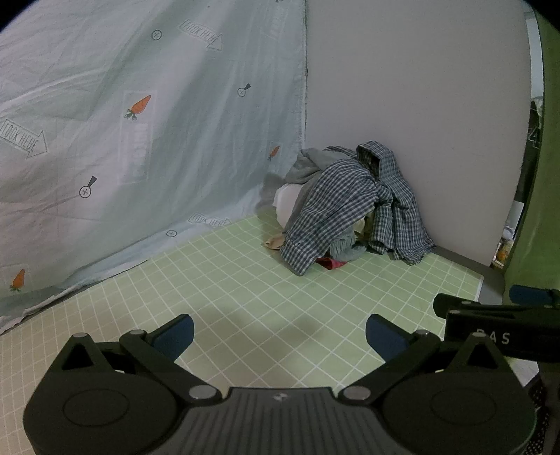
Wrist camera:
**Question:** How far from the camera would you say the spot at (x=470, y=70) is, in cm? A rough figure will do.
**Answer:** 39 centimeters

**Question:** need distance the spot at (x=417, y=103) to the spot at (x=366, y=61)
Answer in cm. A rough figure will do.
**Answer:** 18 centimeters

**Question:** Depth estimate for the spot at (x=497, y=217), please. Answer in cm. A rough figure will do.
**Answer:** 49 centimeters

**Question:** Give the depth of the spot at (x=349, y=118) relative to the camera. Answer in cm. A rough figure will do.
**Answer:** 67 centimeters

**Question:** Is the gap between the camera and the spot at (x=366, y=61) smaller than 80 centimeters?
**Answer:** yes

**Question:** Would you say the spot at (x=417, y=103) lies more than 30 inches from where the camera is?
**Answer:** no

